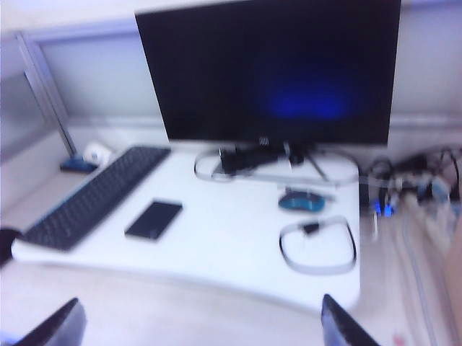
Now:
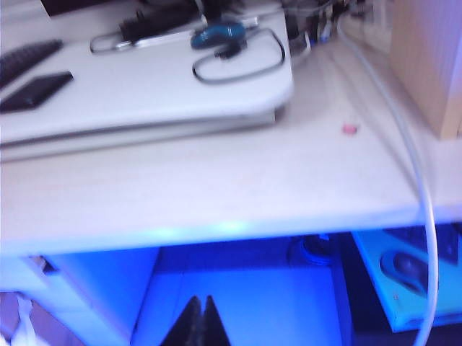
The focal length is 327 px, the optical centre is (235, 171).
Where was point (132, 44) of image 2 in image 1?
[229, 177]
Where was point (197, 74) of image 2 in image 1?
[282, 248]
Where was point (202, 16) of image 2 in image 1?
[288, 161]
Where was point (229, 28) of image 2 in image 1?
[311, 202]
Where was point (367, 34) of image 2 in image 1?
[428, 227]
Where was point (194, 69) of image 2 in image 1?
[280, 240]
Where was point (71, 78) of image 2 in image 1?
[182, 208]
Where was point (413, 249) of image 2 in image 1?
out of view
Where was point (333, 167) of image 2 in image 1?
out of view
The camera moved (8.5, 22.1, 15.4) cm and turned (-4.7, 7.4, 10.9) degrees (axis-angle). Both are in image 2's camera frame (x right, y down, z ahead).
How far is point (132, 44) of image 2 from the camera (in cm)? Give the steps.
In image 1: (229, 177)
Lens distortion: small
Corrected for the turn = (229, 177) rotated by (4.7, -7.4, -10.9) degrees = (185, 155)
Disparity in y = 155 − 44 = 111 px
Pixels from centre = 155 − 171 = -16 px
Depth = (focal length × move down − pixels from centre × move ahead) ÷ disparity = (327 × 22.1 − (-16) × 15.4) ÷ 111 = (7226.7 − (-246.4)) ÷ 111 = 7473.1 ÷ 111 = 67.3 cm
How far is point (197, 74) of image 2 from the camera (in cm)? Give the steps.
In image 1: (282, 248)
Lens distortion: small
Corrected for the turn = (282, 248) rotated by (4.7, -7.4, -10.9) degrees = (250, 214)
Disparity in y = 214 − 74 = 140 px
Pixels from centre = 214 − 171 = 43 px
Depth = (focal length × move down − pixels from centre × move ahead) ÷ disparity = (327 × 22.1 − 43 × 15.4) ÷ 140 = (7226.7 − 662.2) ÷ 140 = 6564.5 ÷ 140 = 46.9 cm
